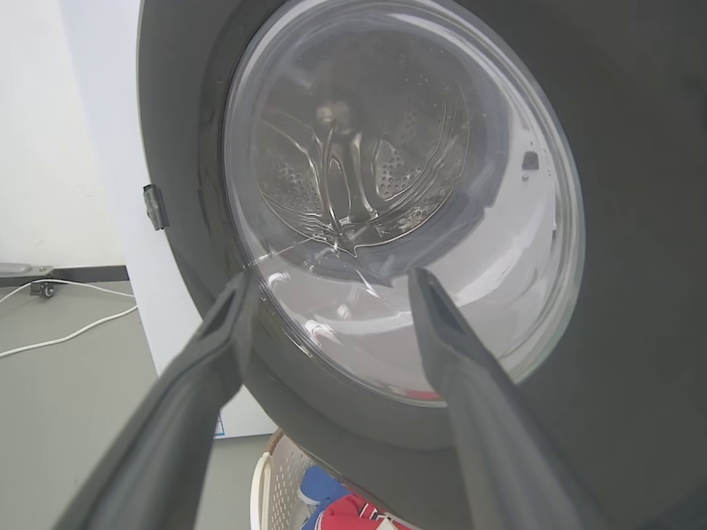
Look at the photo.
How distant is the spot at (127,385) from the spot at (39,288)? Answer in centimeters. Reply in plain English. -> The spot at (39,288) and the spot at (127,385) are 52.0 centimeters apart.
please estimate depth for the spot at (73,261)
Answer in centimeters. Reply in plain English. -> The spot at (73,261) is at a depth of 106.2 centimeters.
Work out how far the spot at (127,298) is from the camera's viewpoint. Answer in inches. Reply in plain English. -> In camera coordinates, the spot at (127,298) has a depth of 40.9 inches.
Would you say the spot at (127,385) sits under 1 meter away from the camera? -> yes
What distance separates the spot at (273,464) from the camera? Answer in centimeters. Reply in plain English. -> The spot at (273,464) has a depth from the camera of 48.6 centimeters.
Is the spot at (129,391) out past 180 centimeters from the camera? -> no
